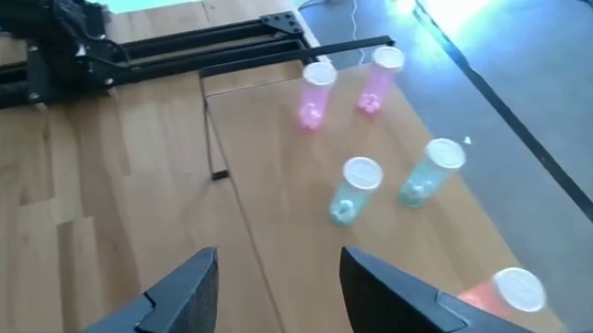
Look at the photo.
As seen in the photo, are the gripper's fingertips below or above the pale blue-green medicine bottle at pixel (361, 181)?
below
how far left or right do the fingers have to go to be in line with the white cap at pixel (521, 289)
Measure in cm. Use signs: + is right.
14.7
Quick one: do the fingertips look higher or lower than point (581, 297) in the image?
higher
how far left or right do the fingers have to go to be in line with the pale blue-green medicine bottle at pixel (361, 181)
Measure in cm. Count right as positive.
6.2
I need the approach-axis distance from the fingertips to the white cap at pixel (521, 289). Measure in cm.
8.1
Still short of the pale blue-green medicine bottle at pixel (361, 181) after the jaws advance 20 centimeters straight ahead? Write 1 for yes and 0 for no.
0
